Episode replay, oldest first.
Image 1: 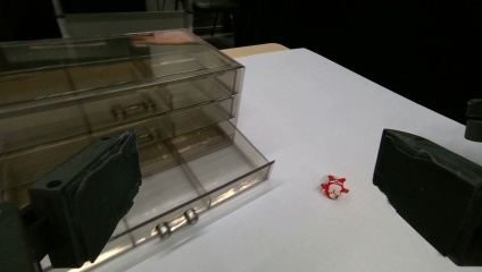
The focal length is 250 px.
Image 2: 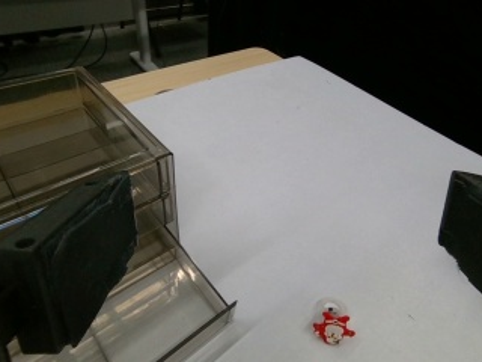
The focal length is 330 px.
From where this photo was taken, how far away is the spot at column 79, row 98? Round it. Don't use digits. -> twenty-seven centimetres
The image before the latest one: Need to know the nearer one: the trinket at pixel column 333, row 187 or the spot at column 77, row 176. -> the spot at column 77, row 176
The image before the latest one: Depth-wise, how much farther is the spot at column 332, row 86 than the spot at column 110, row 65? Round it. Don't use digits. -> twenty-three centimetres
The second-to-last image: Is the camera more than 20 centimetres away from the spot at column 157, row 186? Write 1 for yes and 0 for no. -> 1
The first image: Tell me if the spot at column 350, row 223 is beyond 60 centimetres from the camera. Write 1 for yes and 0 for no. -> 0
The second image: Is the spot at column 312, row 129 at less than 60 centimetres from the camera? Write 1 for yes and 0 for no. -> 1
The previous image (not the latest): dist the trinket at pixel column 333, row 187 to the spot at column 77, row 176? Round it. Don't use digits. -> twenty-five centimetres
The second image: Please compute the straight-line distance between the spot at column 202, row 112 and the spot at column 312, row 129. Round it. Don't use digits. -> fourteen centimetres
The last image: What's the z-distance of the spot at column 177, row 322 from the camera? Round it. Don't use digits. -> twenty-three centimetres
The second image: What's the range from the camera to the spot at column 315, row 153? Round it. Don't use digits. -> thirty-eight centimetres
